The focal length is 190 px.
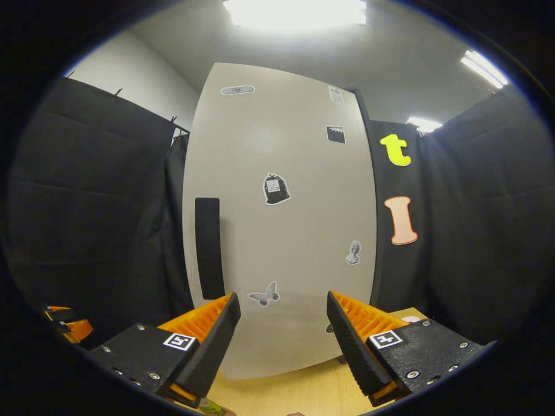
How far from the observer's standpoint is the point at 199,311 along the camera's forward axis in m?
0.103

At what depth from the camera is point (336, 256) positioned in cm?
29.4

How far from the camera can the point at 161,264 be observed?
30.57 inches

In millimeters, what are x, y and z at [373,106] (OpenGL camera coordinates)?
(1264, 1544, -1851)

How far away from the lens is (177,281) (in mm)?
760

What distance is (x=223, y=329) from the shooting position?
9.5 centimetres

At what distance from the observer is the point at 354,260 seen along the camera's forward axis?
0.305 metres

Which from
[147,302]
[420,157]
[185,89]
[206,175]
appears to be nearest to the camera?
[206,175]

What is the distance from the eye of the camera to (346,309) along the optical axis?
11.1 cm

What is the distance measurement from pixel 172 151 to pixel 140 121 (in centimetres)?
34.5

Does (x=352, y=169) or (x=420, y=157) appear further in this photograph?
(x=420, y=157)

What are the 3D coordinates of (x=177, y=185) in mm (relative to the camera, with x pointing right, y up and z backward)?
(-573, 151, -940)

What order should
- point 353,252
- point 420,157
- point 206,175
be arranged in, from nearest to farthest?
1. point 206,175
2. point 353,252
3. point 420,157

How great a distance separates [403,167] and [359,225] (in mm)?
864

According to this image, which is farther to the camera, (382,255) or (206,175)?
(382,255)

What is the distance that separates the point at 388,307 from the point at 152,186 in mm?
1540

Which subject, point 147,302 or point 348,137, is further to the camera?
point 147,302

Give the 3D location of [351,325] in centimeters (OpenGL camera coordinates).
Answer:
(4.5, -8.1, -8.3)

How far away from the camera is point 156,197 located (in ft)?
2.964

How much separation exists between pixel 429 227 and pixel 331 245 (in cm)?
86.2

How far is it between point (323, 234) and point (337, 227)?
30mm

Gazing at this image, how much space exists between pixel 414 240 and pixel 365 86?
214.0cm

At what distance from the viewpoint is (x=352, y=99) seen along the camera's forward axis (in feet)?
1.100
